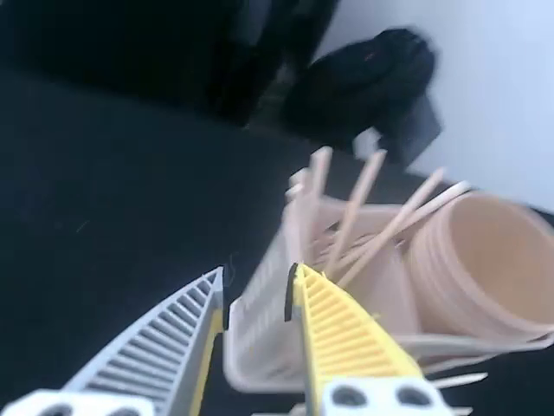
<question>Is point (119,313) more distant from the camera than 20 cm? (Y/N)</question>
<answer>Y</answer>
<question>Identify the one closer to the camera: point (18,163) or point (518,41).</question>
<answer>point (18,163)</answer>
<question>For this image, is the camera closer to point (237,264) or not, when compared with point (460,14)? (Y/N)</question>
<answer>Y</answer>
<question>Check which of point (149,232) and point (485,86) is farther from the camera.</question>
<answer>point (485,86)</answer>
